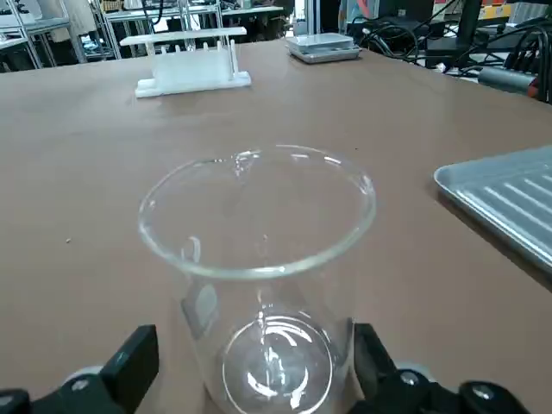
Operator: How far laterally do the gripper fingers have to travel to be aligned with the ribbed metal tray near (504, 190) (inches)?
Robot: 7.9 inches to the right.
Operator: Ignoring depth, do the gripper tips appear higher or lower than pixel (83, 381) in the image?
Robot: Higher.
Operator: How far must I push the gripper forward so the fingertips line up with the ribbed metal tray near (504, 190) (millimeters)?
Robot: 131 millimeters.
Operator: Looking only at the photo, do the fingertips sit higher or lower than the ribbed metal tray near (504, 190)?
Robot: Lower.
